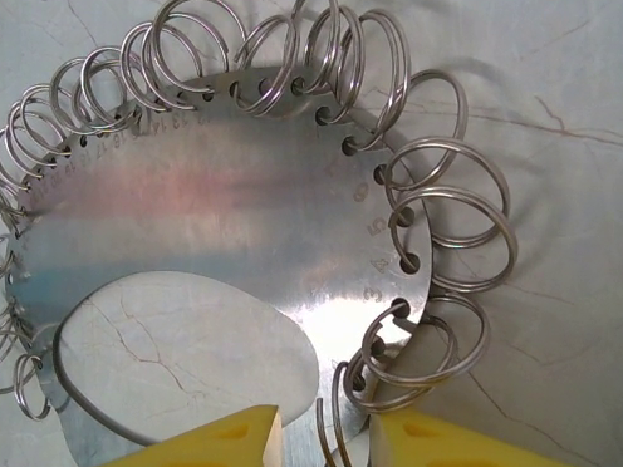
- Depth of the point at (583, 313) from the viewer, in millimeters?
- about 81 mm
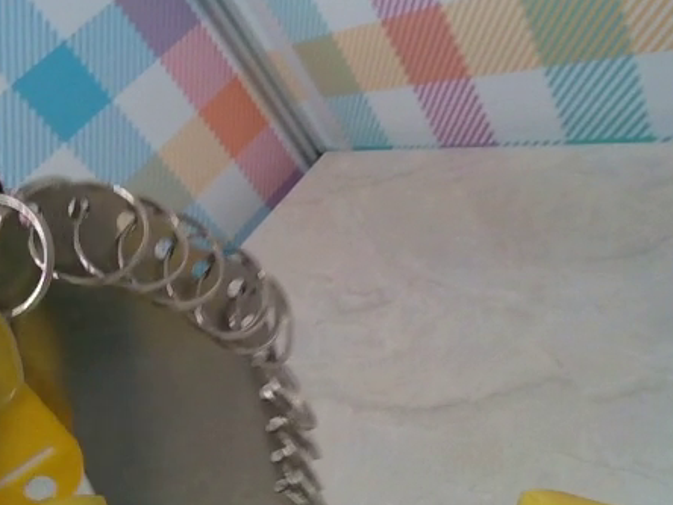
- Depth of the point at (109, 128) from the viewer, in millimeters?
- about 780 mm
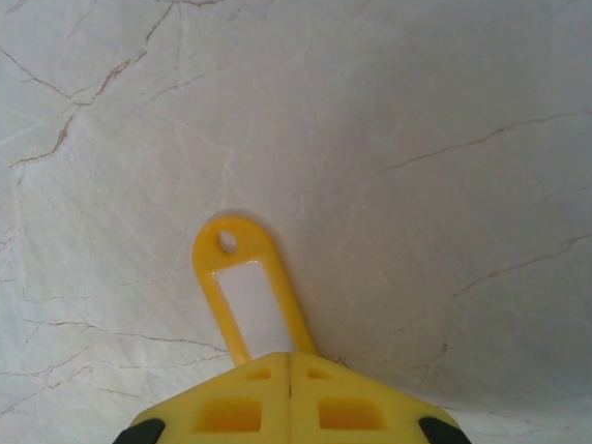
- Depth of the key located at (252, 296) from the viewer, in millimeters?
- about 97 mm
